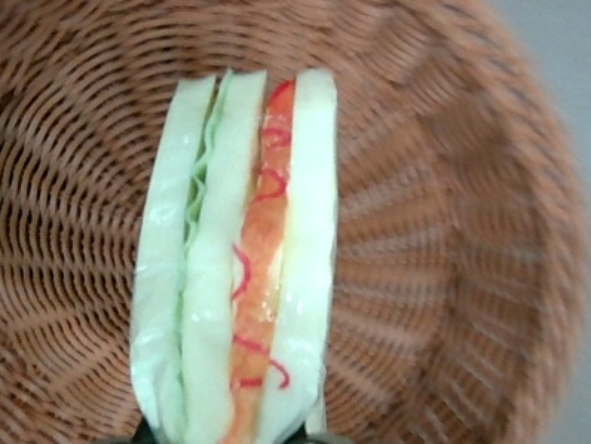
What's the z-distance of the point at column 281, row 236 from the camera?

0.140 metres

Compute the depth of the sandwich at column 236, row 311 in camera coordinates.

0.133 metres

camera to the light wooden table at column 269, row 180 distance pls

I can't see the light wooden table here.

Quick one: depth of the point at column 141, row 30?

0.230 metres

